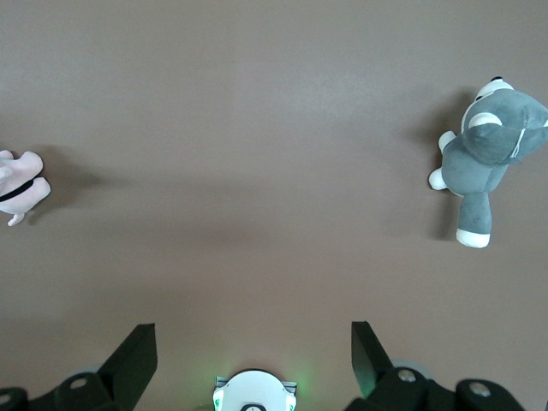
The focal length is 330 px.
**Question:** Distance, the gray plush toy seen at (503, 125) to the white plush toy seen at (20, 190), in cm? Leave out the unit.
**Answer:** 81.1

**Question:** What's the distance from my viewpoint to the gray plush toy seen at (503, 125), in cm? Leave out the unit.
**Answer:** 47.7

